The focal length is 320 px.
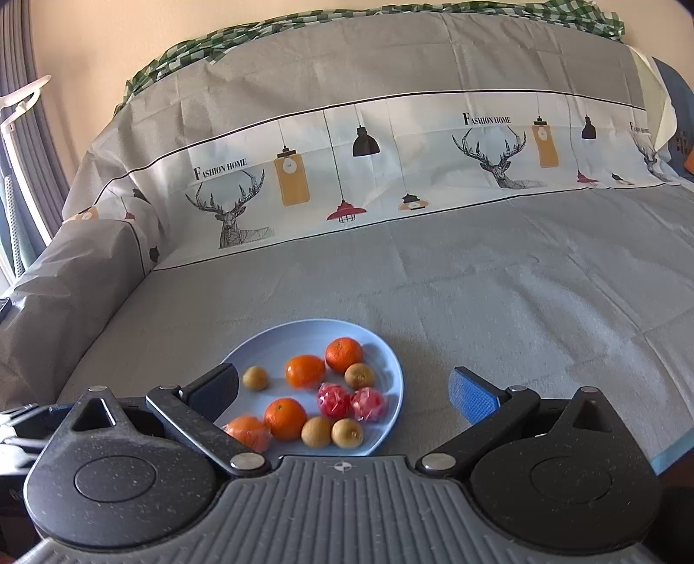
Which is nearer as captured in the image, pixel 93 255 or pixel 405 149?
pixel 93 255

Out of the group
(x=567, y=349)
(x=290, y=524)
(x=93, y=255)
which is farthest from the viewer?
(x=93, y=255)

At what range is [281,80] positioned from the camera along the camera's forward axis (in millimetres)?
579

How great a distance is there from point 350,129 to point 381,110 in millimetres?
81

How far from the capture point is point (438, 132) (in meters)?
0.622

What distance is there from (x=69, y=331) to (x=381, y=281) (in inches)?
18.95

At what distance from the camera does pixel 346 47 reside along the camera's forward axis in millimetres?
555

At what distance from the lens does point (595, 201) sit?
1.701 feet

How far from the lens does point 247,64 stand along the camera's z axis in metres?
0.563

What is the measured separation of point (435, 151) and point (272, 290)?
1.492 ft

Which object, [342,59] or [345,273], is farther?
[342,59]

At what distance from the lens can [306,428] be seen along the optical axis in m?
0.251

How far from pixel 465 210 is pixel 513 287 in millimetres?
244

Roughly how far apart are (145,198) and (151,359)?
439 millimetres

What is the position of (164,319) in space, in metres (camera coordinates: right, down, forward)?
(-0.292, 0.045, 0.468)

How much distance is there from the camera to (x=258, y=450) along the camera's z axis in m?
0.242

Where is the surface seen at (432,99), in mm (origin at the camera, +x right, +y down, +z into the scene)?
(191, -415, 595)

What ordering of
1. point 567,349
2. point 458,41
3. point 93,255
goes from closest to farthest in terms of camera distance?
point 567,349 → point 93,255 → point 458,41

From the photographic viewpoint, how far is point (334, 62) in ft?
1.862

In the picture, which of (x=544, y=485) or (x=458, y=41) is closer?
(x=544, y=485)

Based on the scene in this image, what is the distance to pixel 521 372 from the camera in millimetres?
277

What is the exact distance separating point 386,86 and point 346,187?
244 mm

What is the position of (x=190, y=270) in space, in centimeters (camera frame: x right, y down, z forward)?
(-30.4, -4.0, 59.1)
